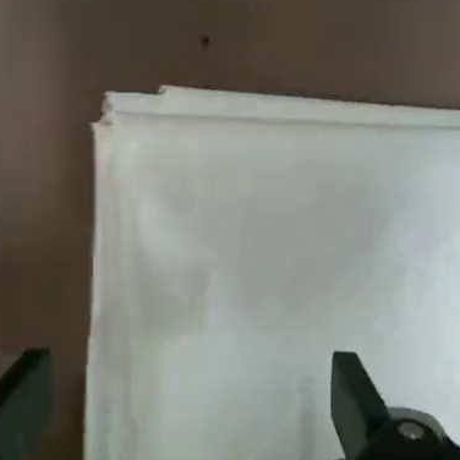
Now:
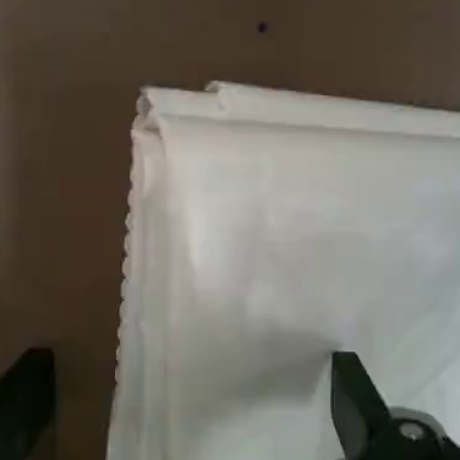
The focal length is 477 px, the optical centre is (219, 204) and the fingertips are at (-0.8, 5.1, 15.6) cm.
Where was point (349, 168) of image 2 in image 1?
[277, 153]
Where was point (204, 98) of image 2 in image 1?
[153, 98]
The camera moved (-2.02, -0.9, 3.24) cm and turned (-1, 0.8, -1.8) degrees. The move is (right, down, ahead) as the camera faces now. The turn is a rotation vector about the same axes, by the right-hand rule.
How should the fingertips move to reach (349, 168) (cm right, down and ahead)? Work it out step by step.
In image 1: (277, 153)
Lens distortion: small
With the camera's turn undone = (277, 153) rotated by (1, -0.8, 1.8) degrees = (272, 146)
Disparity in x = 272 - 349 = -77 px
Pixels from centre = 272 - 219 = 53 px
Depth = (focal length * move right - pixels from centre * move ahead) / disparity = (477 * (-2.02) - 53 * 3.24) / (-77) = (-963.54 - 171.72) / (-77) = -1135.26 / (-77) = 14.7 cm
Right of the camera = (x - centre x) * depth / focal length = (349 - 219) * 14.7 / 477 = 4.0 cm
Down from the camera = (y - centre y) * depth / focal length = (168 - 204) * 14.7 / 477 = -1.1 cm
Offset = (right, down, depth) - fingertips = (4.0, -1.1, 14.7) - (-0.8, 5.1, 15.6) = (4.8, -6.2, -0.9) cm
Between the fingers? no
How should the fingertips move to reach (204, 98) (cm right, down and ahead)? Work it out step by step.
In image 1: (153, 98)
Lens distortion: small
With the camera's turn undone = (153, 98) rotated by (1, -0.8, 1.8) degrees = (149, 87)
Disparity in x = 149 - 204 = -55 px
Pixels from centre = 149 - 219 = -70 px
Depth = (focal length * move right - pixels from centre * move ahead) / disparity = (477 * (-2.02) - (-70) * 3.24) / (-55) = (-963.54 - (-226.8)) / (-55) = -736.74 / (-55) = 13.4 cm
Right of the camera = (x - centre x) * depth / focal length = (204 - 219) * 13.4 / 477 = -0.4 cm
Down from the camera = (y - centre y) * depth / focal length = (98 - 204) * 13.4 / 477 = -3.0 cm
Offset = (right, down, depth) - fingertips = (-0.4, -3.0, 13.4) - (-0.8, 5.1, 15.6) = (0.4, -8.1, -2.2) cm
Between the fingers? no
